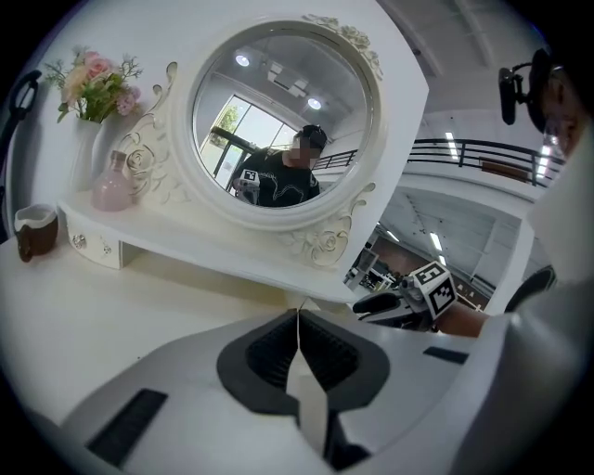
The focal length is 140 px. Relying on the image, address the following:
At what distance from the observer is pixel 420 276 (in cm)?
21.9

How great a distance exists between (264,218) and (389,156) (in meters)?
0.48

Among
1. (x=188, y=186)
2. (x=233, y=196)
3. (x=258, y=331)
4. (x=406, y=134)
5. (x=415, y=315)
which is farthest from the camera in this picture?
(x=406, y=134)

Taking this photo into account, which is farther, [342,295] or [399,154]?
[399,154]

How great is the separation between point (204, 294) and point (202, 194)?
204mm

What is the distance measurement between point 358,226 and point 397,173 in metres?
0.30

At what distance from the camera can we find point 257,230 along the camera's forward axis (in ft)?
1.07

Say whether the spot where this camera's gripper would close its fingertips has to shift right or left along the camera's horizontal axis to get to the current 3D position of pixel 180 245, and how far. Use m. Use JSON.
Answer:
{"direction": "left", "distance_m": 0.208}

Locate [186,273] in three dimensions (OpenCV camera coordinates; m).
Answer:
(-0.245, 0.076, 0.260)

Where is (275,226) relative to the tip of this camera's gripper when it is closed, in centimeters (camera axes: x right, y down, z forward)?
(-5.8, -8.2, 21.8)

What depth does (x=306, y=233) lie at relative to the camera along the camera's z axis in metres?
0.38

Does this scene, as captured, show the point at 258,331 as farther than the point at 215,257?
No

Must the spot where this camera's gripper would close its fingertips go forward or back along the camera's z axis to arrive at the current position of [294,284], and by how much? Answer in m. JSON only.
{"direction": "forward", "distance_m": 0.175}

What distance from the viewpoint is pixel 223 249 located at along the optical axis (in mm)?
273

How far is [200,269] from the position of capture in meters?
0.30

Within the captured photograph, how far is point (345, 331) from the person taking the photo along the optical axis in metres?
0.07

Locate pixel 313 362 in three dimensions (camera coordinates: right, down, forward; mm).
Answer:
(12, 88, 80)

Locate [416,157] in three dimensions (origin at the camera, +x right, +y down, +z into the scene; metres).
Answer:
(2.541, -1.737, 2.170)

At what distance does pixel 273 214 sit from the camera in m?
0.32

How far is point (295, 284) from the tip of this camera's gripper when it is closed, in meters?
0.18

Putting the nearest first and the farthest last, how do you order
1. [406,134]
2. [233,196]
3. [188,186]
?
[188,186] < [233,196] < [406,134]

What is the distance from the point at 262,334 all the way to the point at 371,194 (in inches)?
19.38

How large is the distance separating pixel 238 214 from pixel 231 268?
123 millimetres

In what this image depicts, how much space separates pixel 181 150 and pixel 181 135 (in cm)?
3.0

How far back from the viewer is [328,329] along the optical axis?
0.240 ft

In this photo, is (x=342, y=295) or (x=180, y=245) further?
(x=342, y=295)

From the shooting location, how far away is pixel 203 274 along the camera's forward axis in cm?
29.1
